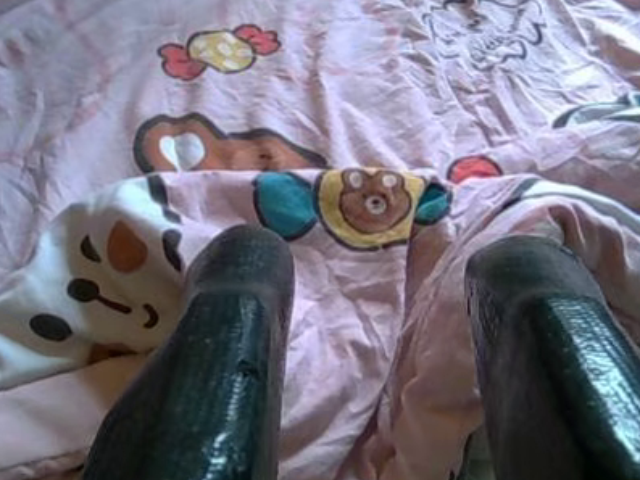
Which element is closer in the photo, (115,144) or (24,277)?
(24,277)

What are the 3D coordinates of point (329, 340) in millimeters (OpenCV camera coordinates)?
(5, 57, 368)

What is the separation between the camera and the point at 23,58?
0.55 meters

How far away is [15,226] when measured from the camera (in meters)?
0.46

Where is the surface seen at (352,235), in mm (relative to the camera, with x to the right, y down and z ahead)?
(19, -3, 406)

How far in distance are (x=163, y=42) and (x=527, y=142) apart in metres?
0.35

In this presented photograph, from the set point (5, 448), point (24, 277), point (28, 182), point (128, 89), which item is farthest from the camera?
point (128, 89)

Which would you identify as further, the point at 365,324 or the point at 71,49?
the point at 71,49

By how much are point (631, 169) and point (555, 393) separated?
1.475 ft

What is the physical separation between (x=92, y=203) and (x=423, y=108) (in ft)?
1.00

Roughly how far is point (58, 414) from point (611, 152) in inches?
15.73

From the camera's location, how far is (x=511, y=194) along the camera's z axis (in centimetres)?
37.6

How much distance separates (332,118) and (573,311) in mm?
493

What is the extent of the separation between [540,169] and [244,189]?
209mm

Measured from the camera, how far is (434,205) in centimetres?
41.3

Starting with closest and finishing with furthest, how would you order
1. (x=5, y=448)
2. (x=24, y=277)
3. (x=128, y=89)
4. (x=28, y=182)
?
(x=5, y=448), (x=24, y=277), (x=28, y=182), (x=128, y=89)

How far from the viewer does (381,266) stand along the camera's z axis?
39.5cm

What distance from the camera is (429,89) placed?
1.935ft

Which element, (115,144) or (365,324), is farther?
(115,144)

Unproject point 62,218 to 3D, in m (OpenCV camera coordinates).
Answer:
(-0.160, -0.013, 0.401)

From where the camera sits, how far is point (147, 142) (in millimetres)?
526

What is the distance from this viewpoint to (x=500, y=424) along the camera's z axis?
0.09 meters

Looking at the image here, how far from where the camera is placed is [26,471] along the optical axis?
323 mm
